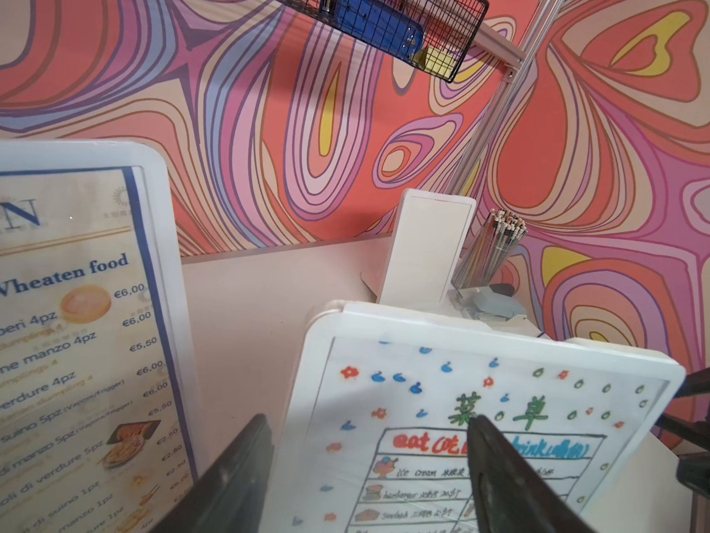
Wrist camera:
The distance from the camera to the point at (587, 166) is 62.0 cm.
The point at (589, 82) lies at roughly 60.0 cm from the camera.
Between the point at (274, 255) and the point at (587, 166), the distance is 68.6 cm.
